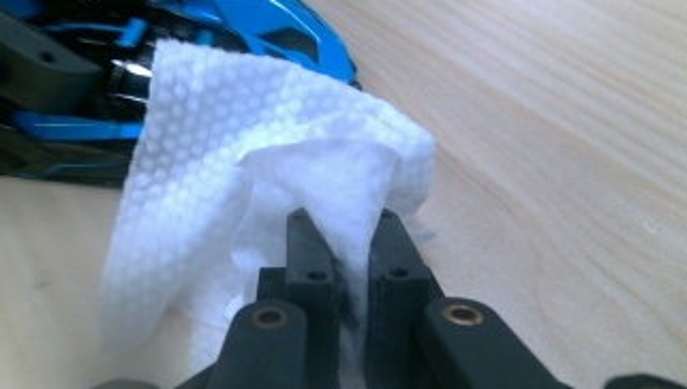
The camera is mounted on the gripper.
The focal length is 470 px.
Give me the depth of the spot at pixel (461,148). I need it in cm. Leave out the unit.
13.9
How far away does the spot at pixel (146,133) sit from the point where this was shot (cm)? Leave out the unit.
8.9
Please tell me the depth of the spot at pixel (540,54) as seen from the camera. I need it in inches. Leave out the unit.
6.2
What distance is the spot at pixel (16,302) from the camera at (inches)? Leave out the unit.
4.7
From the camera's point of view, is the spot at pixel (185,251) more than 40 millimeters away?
yes
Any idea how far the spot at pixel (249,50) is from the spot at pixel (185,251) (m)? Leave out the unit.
0.069
